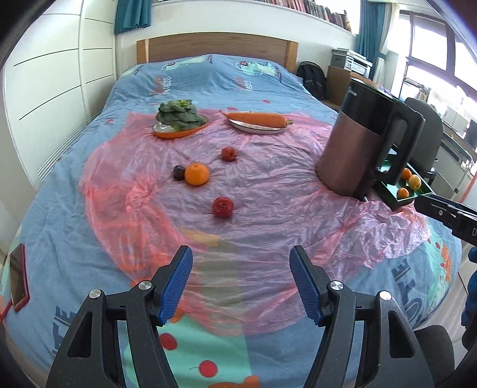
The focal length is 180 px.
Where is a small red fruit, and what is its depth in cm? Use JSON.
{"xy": [222, 206], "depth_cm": 27.2}
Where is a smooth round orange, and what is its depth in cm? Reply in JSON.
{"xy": [196, 175], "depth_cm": 32.1}
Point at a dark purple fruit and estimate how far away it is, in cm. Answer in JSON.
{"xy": [179, 171], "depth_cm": 33.2}
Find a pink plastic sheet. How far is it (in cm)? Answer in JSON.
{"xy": [241, 289], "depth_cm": 20.1}
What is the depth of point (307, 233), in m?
0.263
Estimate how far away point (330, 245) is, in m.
0.249
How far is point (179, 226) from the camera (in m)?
0.259
